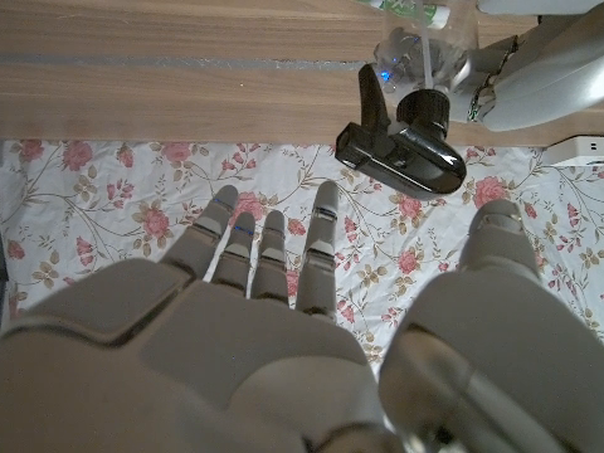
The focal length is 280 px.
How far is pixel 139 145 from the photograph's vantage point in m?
0.62

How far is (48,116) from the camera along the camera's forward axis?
495mm

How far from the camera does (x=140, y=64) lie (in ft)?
1.22

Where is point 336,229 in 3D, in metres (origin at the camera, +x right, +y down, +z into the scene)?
(0.080, 0.008, 0.646)

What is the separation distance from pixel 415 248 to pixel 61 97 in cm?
71.6

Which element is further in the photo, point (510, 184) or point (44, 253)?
point (510, 184)

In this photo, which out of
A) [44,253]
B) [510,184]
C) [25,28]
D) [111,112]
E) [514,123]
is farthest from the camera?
[510,184]

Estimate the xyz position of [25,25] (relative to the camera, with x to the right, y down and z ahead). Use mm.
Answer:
(-296, -198, 306)

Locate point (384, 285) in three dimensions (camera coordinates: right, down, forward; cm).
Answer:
(19.1, 12.6, 64.6)

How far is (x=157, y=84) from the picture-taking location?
41.3cm

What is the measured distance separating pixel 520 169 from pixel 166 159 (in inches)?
32.85

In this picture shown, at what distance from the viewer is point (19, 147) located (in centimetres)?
58.5

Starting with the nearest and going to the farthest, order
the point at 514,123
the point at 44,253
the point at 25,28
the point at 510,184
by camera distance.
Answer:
1. the point at 514,123
2. the point at 25,28
3. the point at 44,253
4. the point at 510,184

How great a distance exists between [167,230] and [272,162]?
0.884 feet

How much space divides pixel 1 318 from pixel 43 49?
540mm

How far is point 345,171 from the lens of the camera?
65.6 centimetres

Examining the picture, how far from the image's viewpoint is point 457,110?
211mm

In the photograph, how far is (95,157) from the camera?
1.993 feet

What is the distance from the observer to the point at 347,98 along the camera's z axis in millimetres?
463

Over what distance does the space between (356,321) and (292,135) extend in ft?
1.34

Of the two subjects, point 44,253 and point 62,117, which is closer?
point 62,117

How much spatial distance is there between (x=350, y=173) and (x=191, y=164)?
0.36 m
